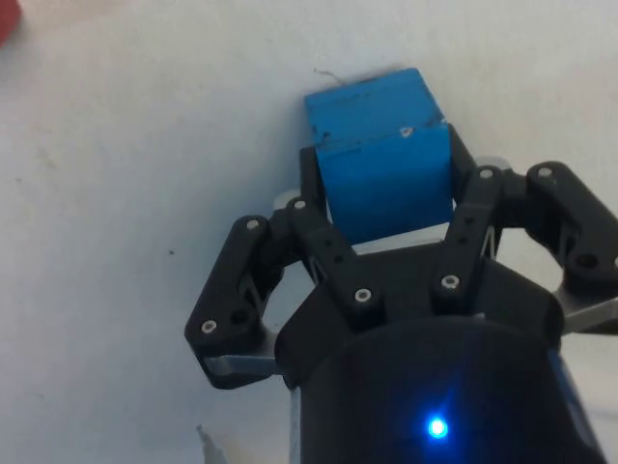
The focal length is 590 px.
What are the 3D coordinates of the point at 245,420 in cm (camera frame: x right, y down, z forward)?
(-4.5, 12.4, 41.1)

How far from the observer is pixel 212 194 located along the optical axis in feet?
0.950

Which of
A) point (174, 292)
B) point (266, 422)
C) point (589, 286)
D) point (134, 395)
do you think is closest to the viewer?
point (589, 286)

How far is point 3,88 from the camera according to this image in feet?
0.790

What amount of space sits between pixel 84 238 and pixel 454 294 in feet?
0.711

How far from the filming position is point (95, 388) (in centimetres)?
36.5

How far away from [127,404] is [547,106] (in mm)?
303

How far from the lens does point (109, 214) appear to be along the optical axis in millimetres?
287

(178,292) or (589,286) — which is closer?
(589,286)

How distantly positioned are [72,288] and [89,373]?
7.0 centimetres

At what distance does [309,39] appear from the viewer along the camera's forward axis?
24.9 cm

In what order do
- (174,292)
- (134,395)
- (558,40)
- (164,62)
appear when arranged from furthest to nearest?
(134,395) > (174,292) > (558,40) > (164,62)

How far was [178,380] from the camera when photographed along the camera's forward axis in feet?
1.225

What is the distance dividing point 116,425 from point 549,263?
0.975 ft

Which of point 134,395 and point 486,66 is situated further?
point 134,395

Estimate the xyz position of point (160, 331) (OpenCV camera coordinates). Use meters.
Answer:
(-0.087, 0.052, 0.343)

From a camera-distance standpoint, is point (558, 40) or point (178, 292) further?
point (178, 292)

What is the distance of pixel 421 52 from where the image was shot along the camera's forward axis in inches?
10.29

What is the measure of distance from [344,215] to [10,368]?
0.237m

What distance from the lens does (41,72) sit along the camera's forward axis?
24.0cm

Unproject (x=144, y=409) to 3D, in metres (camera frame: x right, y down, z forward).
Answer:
(-0.109, 0.109, 0.385)

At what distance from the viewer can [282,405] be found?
408 mm
